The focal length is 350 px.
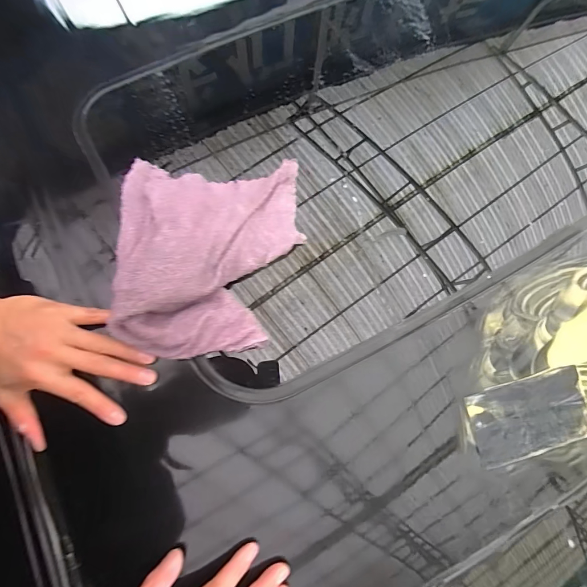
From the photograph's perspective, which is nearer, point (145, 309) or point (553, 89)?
point (145, 309)

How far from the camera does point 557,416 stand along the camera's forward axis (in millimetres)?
380

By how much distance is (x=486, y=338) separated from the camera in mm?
384

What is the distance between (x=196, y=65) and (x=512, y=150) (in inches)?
54.99

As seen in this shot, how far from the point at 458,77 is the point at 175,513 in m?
1.933

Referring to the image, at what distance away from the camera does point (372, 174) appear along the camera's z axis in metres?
1.461

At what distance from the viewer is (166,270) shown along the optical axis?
32.2 cm

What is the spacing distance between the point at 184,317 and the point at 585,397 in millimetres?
444

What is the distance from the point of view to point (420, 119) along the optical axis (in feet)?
4.976

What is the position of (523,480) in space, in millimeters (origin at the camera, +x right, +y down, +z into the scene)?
(241, 196, 367)

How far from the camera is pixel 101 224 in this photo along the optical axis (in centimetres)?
44.0

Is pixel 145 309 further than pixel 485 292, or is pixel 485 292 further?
pixel 485 292

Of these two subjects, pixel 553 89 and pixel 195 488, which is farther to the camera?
pixel 553 89

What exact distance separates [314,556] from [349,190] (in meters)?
1.249

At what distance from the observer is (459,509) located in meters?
0.354

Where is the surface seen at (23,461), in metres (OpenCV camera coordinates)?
(-0.260, 0.162, 0.337)

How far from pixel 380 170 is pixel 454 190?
1.081 feet

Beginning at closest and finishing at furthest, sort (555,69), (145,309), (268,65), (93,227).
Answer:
1. (145,309)
2. (93,227)
3. (268,65)
4. (555,69)

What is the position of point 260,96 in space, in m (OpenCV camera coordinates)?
(-0.139, -0.821, 1.459)

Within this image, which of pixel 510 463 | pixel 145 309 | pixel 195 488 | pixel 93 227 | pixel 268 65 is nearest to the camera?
pixel 145 309

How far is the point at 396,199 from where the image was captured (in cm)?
142.3

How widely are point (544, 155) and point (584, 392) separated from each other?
160.3 centimetres

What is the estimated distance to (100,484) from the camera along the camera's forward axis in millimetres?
500
